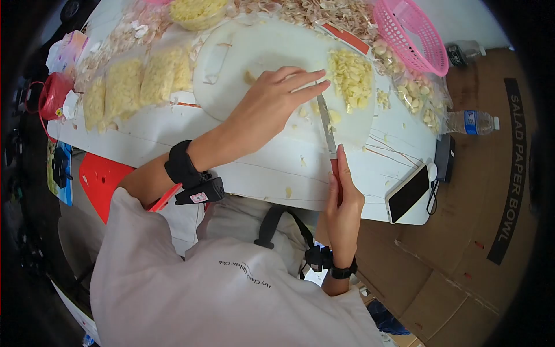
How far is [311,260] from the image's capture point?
292 mm

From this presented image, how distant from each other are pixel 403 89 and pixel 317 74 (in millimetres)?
236

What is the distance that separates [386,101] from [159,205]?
438mm

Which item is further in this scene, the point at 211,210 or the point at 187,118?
the point at 211,210

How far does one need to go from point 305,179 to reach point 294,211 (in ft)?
0.57

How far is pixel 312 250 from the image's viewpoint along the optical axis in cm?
29.1

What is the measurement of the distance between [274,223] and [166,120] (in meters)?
0.28

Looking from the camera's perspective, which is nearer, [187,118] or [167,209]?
[187,118]

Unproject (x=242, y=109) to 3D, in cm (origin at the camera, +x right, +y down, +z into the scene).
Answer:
(-3.6, -7.4, 19.4)

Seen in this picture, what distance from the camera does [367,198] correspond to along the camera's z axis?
0.31 m

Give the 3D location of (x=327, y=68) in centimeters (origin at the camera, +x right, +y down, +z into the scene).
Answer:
(9.4, -18.2, 25.8)

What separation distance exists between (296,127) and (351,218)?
158 millimetres

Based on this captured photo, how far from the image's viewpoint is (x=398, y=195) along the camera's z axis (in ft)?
1.03

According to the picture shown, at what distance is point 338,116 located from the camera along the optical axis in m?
0.27

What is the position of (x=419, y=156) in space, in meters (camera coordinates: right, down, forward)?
(0.366, -0.043, 0.328)

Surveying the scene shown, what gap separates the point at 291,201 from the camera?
0.29m

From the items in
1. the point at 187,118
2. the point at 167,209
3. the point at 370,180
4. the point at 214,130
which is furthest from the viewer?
the point at 167,209

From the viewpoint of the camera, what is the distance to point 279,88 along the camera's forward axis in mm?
187

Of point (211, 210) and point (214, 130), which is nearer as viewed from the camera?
point (214, 130)

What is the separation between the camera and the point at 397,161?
31.2 cm

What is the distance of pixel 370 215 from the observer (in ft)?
1.11

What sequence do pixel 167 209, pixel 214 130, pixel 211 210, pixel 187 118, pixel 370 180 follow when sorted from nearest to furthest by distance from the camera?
pixel 214 130 → pixel 187 118 → pixel 370 180 → pixel 211 210 → pixel 167 209

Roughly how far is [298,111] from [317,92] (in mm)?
61
